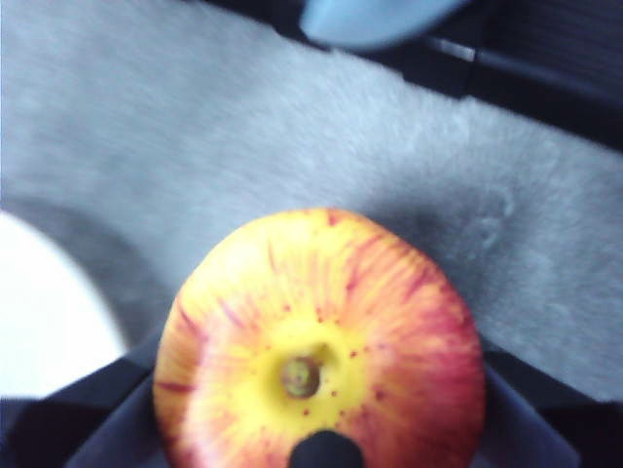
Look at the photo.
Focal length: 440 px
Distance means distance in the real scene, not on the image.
> how far away is pixel (x=408, y=170) from pixel (x=201, y=402)
Tell me briefly.
~11.5 cm
> How much farther than pixel (x=201, y=402) is pixel (x=456, y=152) from the camera? Tell me briefly.
Looks like 8.1 cm.
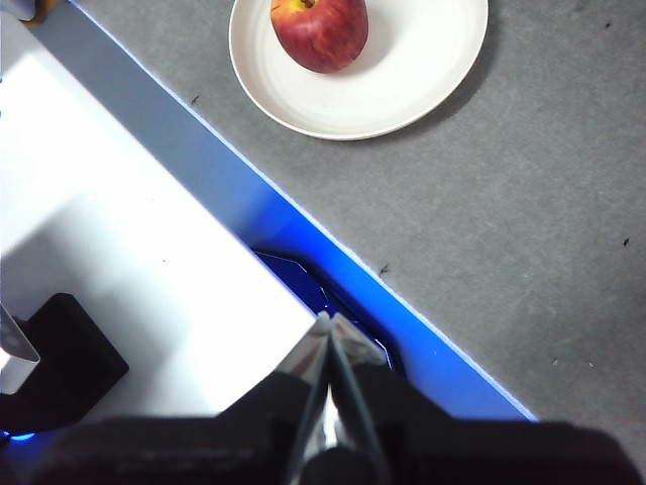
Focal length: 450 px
> how far away is pixel (x=567, y=430) from pixel (x=260, y=367)
Tell me briefly.
~29.7 cm
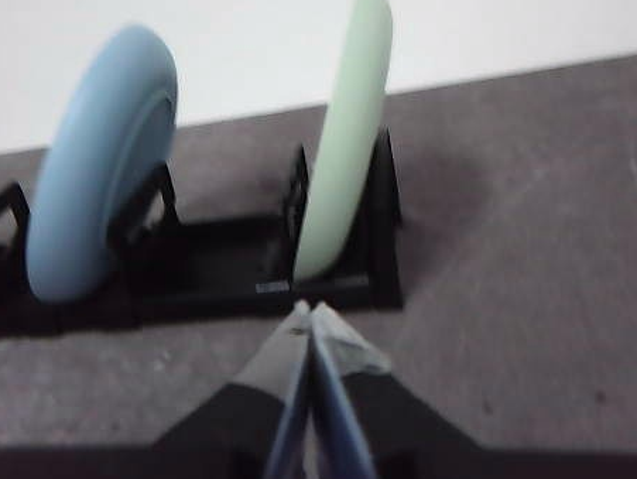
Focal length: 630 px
> how far away is pixel (x=165, y=377) from pixel (x=311, y=417)
Tell me briefly.
~27.8 cm
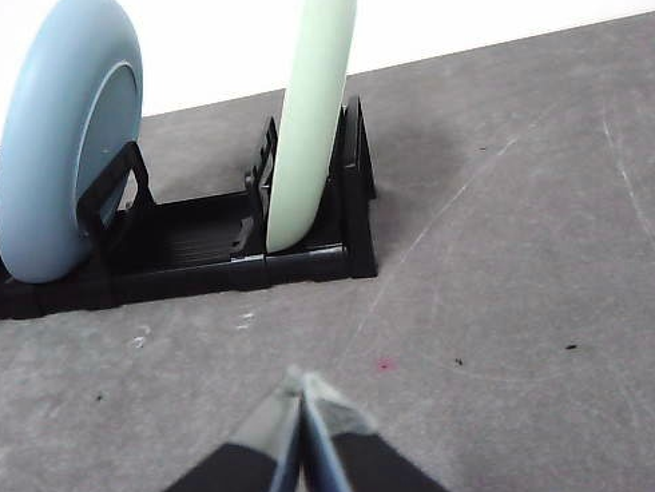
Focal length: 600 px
> how far away is pixel (x=643, y=171) from pixel (x=231, y=34)
Tell me briefly.
~49.4 cm
